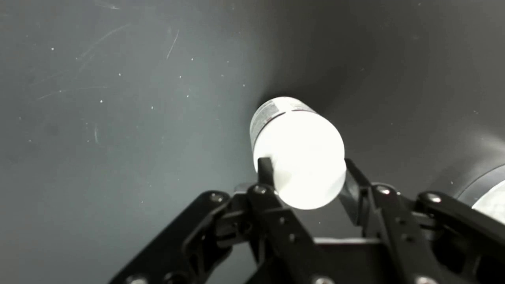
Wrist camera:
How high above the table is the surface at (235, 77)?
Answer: Approx. 0.0 cm.
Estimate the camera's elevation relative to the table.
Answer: Approx. 25.9 cm.
